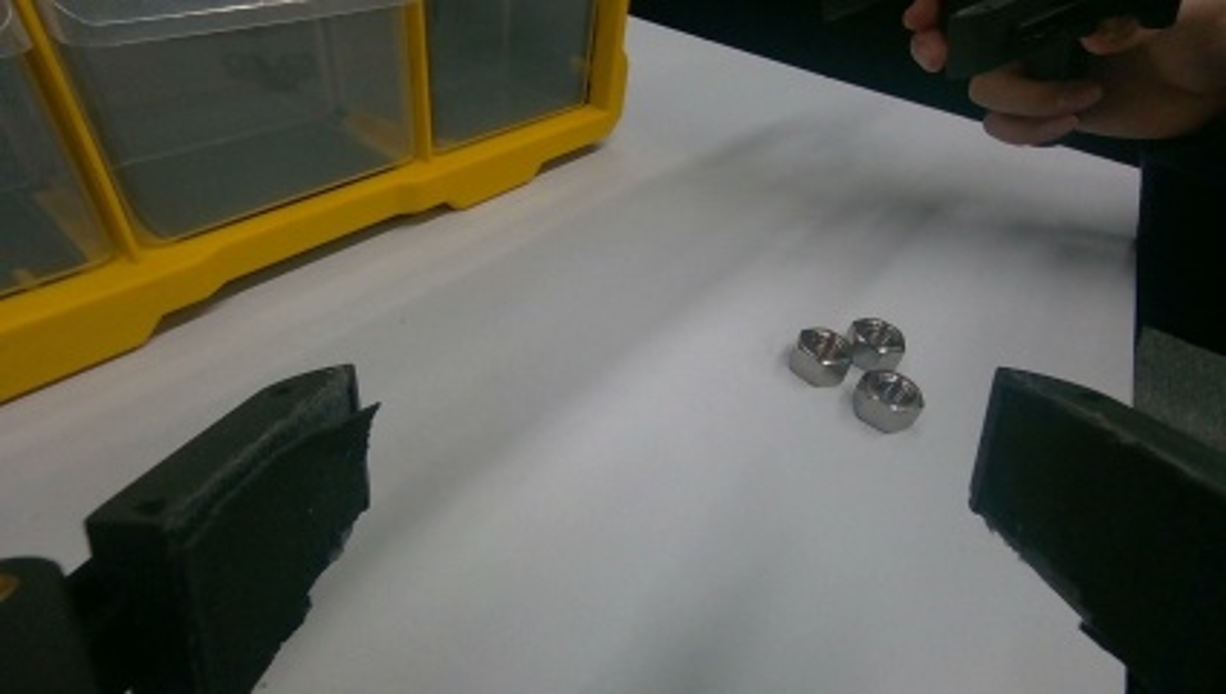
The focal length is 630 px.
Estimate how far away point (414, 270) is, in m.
0.27
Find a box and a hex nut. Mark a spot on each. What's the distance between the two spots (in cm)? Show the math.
Box: pixel (244, 93), depth ≈ 21.3 cm
Hex nut: pixel (880, 345), depth ≈ 24.5 cm
Gap across the image ≈ 24.6 cm
Depth gap = 24.5 - 21.3 = 3.2 cm
Distance = √(gap across the image² + depth gap²) = √(24.6² + 3.2²) = 24.8 cm
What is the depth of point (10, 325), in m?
0.18
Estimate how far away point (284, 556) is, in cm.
6.7
